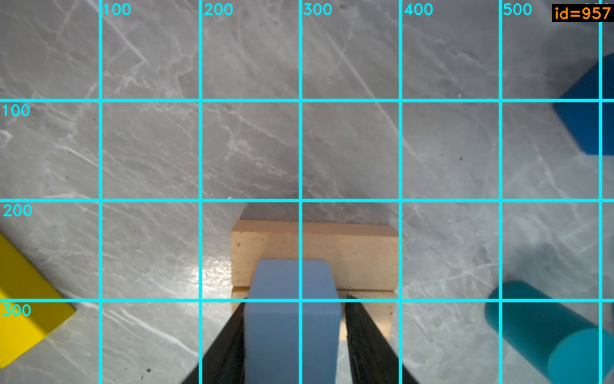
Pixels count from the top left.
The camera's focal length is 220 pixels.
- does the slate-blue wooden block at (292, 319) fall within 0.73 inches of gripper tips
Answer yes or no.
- no
